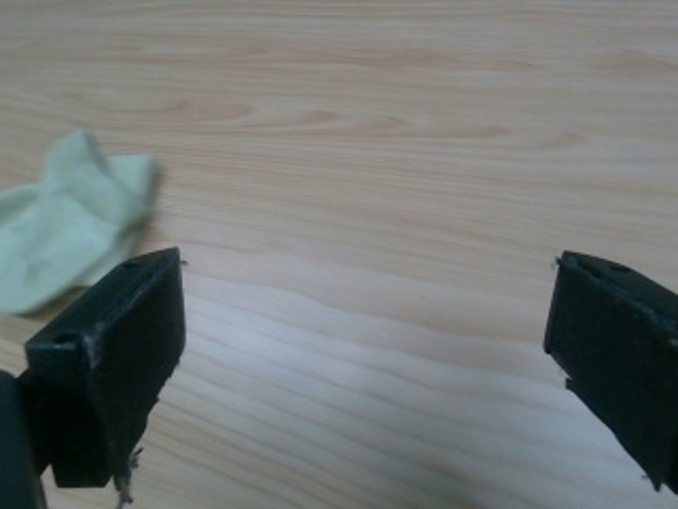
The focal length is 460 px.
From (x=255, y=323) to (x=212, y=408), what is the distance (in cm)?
3.4

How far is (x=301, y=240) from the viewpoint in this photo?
195 millimetres

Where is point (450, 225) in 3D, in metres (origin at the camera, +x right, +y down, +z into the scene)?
(0.046, -0.012, 0.192)

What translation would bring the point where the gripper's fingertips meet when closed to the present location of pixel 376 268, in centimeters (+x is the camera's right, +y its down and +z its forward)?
(1.0, -0.1, 7.0)

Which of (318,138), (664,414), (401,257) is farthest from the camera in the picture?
(318,138)

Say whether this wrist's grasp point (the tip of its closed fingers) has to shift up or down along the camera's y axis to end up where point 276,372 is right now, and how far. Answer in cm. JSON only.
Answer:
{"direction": "down", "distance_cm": 3.4}

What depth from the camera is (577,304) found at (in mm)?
87

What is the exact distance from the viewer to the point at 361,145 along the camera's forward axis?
23.0 centimetres

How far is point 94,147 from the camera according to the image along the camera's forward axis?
239 mm

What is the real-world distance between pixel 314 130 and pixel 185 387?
0.475 ft

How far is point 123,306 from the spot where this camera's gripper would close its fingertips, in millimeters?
56

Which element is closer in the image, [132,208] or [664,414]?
[664,414]

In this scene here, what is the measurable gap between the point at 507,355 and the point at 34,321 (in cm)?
18.2

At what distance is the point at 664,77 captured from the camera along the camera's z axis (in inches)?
9.40

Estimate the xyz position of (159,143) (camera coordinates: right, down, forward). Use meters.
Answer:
(-0.099, -0.061, 0.249)

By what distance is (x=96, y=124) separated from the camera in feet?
0.881

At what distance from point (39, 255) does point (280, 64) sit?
0.177 meters

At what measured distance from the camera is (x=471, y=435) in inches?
5.54

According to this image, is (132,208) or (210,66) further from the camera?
(210,66)

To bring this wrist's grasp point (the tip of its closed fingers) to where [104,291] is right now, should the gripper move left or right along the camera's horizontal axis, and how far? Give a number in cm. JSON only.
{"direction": "left", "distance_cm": 4.3}

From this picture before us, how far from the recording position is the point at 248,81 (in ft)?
0.917

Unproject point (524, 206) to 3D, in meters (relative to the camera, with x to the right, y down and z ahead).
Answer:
(0.077, -0.020, 0.195)

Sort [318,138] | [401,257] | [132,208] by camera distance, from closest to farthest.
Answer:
[401,257]
[132,208]
[318,138]

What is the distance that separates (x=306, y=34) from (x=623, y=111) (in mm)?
196

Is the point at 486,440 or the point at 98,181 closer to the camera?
the point at 486,440

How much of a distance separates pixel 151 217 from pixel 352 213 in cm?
9.5

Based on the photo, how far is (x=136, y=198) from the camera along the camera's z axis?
0.719 ft
